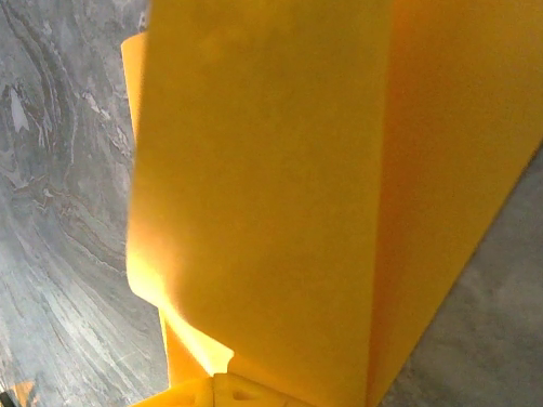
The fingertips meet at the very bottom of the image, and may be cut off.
> What side-to-side motion aligns the claw with the paper seen at [296, 171]? Use a full sentence.
To line the gripper up with the paper seen at [296, 171], it needs to move 12 mm right.
> Seen from my wrist camera, is the paper seen at [296, 171] above or below my line, and how far? Use a full sentence.
In the gripper's frame, the paper seen at [296, 171] sits relative to its pointing line, up or down, at 54 mm up.
